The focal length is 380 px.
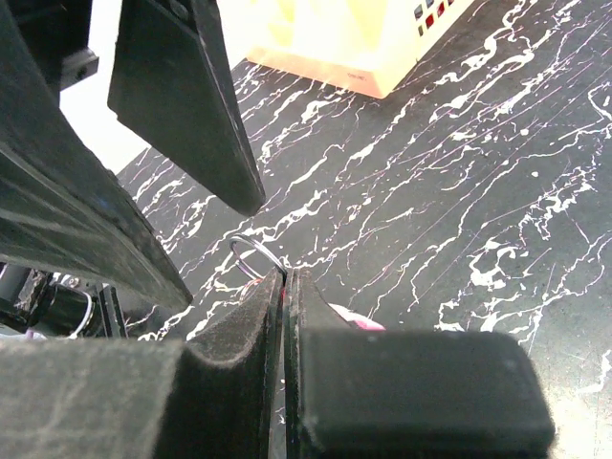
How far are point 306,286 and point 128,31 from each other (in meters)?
0.10

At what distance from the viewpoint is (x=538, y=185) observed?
30.5 centimetres

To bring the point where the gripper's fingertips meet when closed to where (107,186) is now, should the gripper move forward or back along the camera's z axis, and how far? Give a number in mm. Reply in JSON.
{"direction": "back", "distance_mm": 54}

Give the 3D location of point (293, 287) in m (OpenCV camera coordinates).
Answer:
(-0.004, 0.018, 0.124)

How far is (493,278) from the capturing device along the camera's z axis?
11.18 inches

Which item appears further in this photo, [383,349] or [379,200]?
[379,200]

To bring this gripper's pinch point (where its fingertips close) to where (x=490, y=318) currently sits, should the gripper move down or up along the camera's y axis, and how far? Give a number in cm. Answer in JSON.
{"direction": "down", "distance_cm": 4.6}

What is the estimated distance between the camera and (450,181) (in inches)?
13.59

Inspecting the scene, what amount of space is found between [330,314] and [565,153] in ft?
1.02

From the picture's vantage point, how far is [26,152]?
8.3 cm

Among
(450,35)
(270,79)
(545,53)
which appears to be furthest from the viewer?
(270,79)

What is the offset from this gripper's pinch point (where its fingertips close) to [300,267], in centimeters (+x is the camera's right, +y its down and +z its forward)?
(0.2, 1.7, 22.5)

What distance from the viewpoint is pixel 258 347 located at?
0.08 m

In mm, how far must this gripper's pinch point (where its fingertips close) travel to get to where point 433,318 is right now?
183

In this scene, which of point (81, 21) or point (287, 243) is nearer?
point (81, 21)

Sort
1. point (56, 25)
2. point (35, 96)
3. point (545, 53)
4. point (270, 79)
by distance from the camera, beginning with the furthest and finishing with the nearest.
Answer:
1. point (270, 79)
2. point (545, 53)
3. point (56, 25)
4. point (35, 96)

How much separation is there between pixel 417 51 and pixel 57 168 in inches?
17.72

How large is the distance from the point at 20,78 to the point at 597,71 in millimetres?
426

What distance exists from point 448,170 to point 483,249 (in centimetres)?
8.9

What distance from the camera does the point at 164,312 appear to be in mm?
431

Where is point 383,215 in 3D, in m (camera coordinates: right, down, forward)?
(0.074, -0.017, 0.360)

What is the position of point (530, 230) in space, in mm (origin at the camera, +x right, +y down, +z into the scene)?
(174, -2, 290)

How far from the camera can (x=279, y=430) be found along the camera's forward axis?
0.984 feet

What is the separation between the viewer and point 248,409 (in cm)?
6.1

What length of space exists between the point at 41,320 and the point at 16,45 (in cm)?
44.0

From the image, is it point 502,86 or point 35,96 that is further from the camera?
point 502,86

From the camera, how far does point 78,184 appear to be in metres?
0.09
